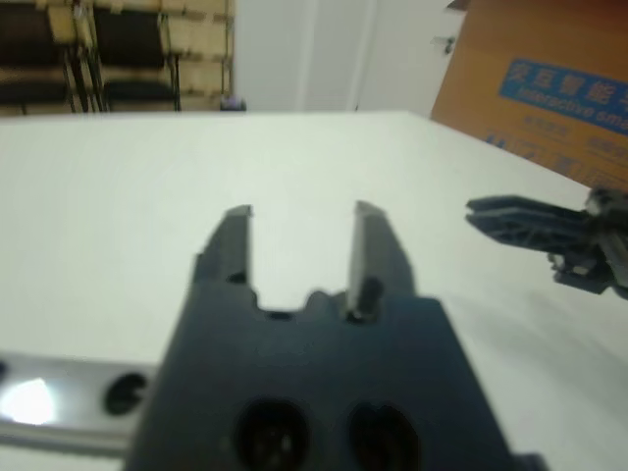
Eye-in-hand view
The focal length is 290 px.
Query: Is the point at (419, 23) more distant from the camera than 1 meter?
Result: yes
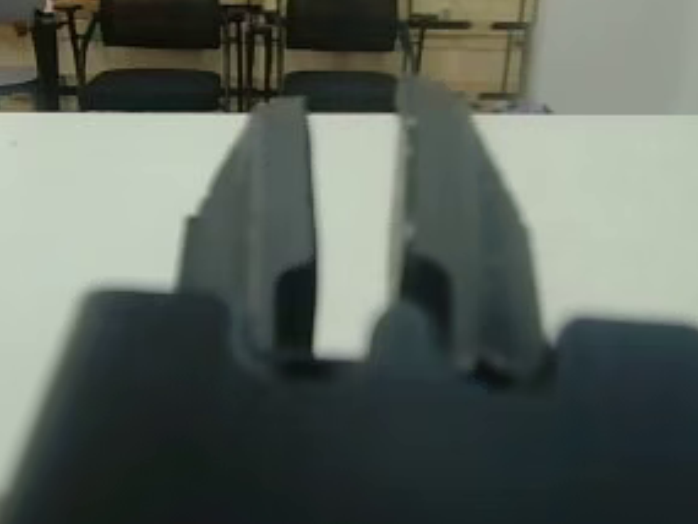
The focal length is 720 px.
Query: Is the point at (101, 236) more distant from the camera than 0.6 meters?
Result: no
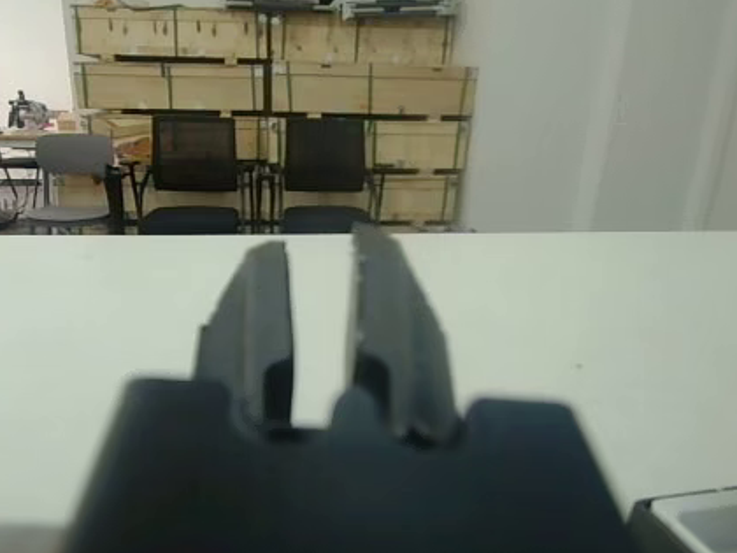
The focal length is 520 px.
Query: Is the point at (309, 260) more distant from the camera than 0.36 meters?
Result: yes
